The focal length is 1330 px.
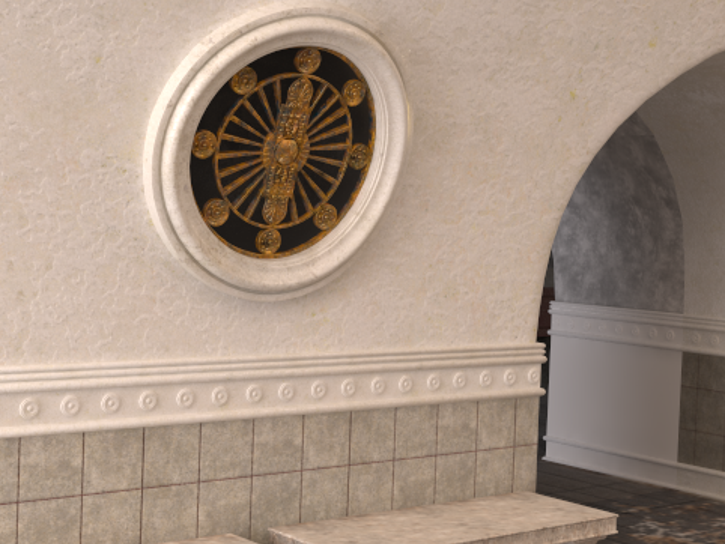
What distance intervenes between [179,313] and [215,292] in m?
0.18

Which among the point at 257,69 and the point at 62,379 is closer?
the point at 62,379

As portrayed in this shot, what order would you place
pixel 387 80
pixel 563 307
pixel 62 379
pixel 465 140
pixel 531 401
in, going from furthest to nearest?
pixel 563 307 > pixel 531 401 > pixel 465 140 > pixel 387 80 > pixel 62 379

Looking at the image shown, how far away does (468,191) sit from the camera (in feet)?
19.9

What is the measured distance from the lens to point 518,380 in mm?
6461

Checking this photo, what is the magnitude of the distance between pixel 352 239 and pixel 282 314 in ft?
1.42

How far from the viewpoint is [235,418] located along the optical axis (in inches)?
216

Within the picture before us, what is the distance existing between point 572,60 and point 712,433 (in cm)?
386

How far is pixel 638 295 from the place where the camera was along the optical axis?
31.3ft

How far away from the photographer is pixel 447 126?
5.85 metres

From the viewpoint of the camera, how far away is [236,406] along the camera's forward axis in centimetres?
550

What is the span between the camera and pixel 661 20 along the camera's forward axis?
622 centimetres

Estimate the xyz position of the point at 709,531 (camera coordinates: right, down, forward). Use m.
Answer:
(2.10, 1.57, 7.97)

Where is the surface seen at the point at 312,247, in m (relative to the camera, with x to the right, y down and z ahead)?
(-0.21, -0.10, 5.60)

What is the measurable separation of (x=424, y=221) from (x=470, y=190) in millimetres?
279

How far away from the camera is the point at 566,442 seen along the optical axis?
33.0 feet

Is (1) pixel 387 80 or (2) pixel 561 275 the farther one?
(2) pixel 561 275

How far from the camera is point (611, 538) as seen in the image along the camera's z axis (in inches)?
304

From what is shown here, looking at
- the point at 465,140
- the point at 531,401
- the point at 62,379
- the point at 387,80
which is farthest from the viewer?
the point at 531,401

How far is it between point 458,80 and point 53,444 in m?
2.26

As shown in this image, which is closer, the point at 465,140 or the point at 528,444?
the point at 465,140

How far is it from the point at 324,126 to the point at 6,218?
1332 millimetres

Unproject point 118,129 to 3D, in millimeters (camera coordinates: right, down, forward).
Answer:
(-893, -522, 4955)
